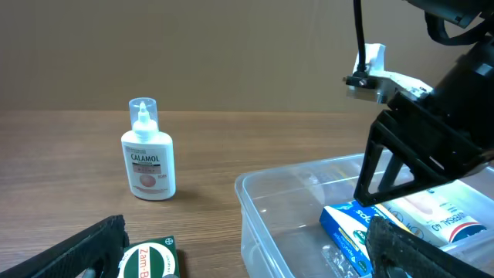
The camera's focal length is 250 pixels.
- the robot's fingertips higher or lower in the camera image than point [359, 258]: Higher.
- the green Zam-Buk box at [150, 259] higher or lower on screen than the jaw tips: Lower.
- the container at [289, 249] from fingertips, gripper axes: 4.9 cm to the right; 17.3 cm down; 13.6 cm forward.
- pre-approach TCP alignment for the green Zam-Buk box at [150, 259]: 9.2 cm to the left; 13.5 cm down.
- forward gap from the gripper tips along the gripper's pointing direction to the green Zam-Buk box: 9.2 cm.
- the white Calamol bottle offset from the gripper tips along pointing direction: 19.1 cm.
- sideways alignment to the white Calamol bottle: 11.8 cm to the left.
